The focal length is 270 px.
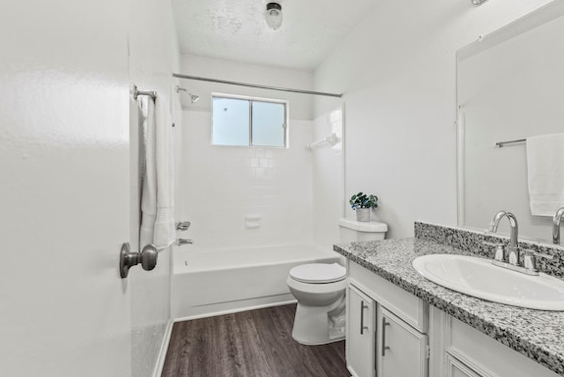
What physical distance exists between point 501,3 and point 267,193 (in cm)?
268

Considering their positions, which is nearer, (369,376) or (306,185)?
(369,376)

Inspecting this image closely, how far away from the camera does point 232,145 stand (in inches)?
131

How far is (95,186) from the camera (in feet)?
1.62

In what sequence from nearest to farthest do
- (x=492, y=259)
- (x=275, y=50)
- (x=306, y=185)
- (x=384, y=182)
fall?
(x=492, y=259) < (x=384, y=182) < (x=275, y=50) < (x=306, y=185)

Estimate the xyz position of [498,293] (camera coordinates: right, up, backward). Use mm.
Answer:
(863, -415, -1067)

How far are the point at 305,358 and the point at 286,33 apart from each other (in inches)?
111

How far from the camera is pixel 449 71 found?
5.26 feet

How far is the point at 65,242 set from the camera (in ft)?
1.26

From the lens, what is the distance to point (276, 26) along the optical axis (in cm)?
220

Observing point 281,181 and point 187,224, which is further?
point 281,181

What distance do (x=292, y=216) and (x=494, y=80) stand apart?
101 inches

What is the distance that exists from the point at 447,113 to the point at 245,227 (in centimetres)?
244

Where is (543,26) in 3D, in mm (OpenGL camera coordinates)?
(1120, 694, -1137)

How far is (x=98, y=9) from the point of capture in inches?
19.6

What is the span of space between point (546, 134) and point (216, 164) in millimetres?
2868

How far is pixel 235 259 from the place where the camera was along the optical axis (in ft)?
10.3

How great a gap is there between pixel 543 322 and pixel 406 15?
2.02 metres

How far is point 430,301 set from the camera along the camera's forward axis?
91 centimetres

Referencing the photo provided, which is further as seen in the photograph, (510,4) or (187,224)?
(187,224)

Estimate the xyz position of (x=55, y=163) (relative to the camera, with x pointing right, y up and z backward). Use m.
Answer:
(-0.29, 0.03, -0.35)

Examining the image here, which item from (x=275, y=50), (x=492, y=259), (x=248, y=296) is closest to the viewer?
(x=492, y=259)

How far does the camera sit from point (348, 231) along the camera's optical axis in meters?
2.28
